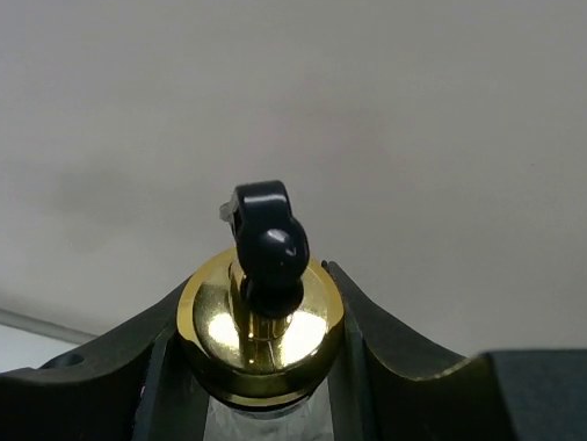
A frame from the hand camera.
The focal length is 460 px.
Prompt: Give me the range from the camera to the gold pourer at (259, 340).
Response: 94 millimetres.

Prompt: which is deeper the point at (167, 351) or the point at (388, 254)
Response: The point at (388, 254).

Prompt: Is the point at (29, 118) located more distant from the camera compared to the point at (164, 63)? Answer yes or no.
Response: Yes.

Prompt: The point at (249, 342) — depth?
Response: 94 millimetres.

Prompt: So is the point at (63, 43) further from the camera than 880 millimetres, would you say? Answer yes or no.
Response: No.

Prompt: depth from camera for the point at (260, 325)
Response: 93 millimetres.

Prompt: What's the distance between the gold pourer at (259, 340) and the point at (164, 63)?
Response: 302 millimetres.

